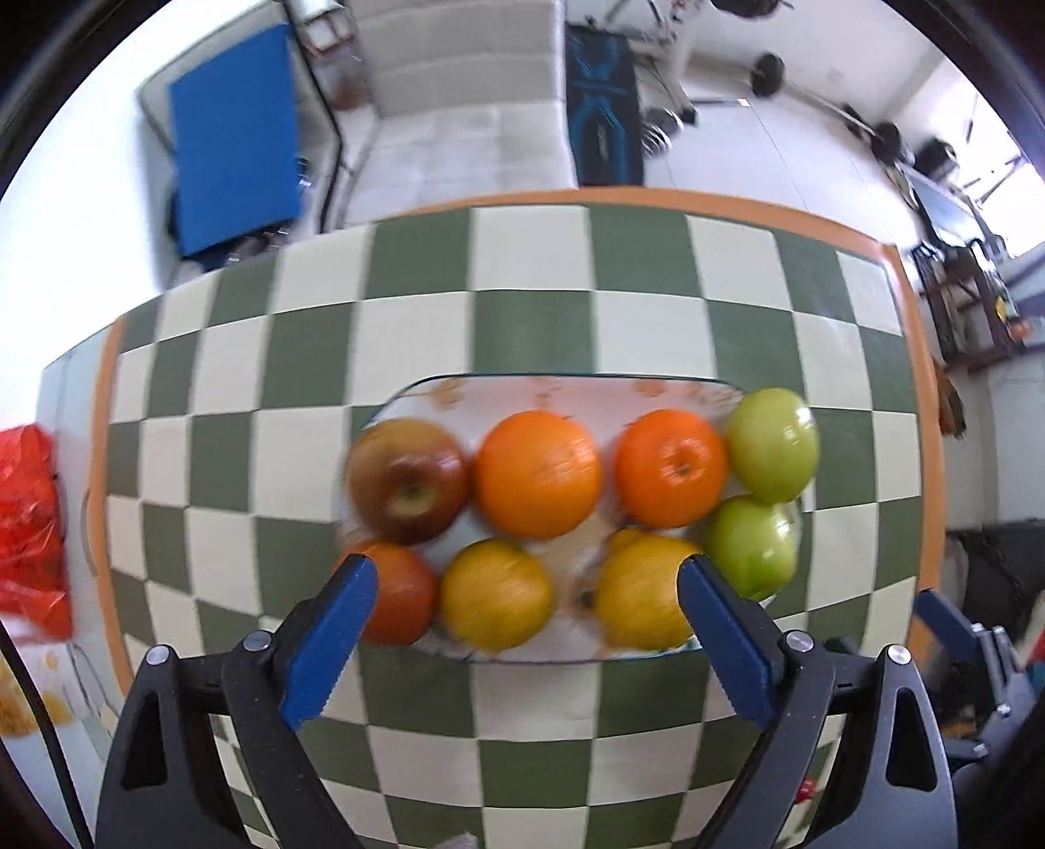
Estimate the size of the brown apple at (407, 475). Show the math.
Actual size ≈ 5.9 cm
Edge pixels: (381, 422), (436, 535)
Apparent size = √((436 - 381)² + (535 - 422)²) = 126 px
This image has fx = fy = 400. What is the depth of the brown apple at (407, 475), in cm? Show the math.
Depth = focal length × actual size / apparent size = 400 × 5.9 / 126 = 18.7 cm
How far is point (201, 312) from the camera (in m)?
0.254
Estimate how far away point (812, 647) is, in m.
0.065
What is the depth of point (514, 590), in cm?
17.5
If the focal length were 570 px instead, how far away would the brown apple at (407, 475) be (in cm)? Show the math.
Depth = focal length × actual size / apparent size = 570 × 5.9 / 126 = 26.7 cm
